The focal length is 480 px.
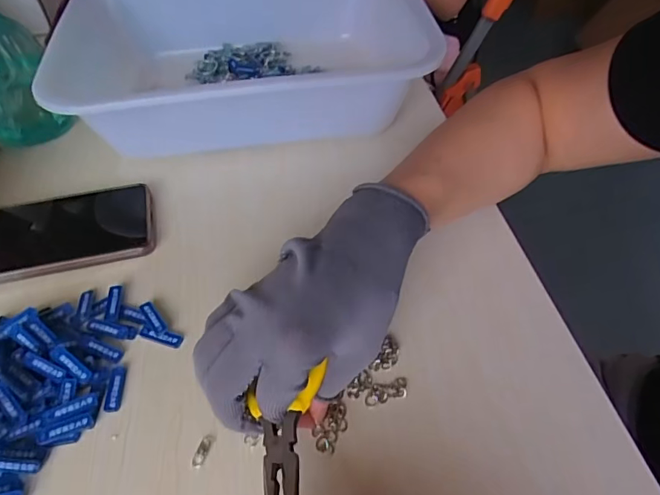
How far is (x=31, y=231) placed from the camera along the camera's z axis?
0.484m

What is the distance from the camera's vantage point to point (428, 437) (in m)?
0.275

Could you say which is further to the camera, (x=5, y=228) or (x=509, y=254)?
(x=5, y=228)

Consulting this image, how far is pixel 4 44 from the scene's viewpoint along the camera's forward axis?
1.343ft

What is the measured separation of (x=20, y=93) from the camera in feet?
1.447

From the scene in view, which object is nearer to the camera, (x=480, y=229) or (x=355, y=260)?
(x=355, y=260)

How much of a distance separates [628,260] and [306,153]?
0.401 m

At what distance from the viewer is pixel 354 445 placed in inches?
10.51

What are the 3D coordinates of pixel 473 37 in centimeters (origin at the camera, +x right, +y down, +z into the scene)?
(24.6, -36.1, 83.9)

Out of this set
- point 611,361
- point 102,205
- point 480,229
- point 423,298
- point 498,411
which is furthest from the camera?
point 611,361

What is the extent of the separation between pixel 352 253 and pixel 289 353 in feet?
0.197

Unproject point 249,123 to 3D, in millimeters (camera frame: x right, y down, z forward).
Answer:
(-68, -103, 400)

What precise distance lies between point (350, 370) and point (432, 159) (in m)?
0.138

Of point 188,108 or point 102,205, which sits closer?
point 188,108

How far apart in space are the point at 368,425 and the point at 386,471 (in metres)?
0.027

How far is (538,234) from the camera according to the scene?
57.4 centimetres

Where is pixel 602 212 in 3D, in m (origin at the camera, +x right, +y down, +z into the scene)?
(0.308, -0.039, 0.549)

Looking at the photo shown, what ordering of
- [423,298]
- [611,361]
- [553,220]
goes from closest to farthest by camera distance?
[423,298] → [611,361] → [553,220]

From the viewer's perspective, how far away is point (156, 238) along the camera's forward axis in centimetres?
36.8

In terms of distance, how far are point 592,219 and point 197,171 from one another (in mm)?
439

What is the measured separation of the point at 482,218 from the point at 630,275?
0.315m

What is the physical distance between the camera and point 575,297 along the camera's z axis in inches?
23.26

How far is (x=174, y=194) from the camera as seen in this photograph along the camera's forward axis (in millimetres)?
400
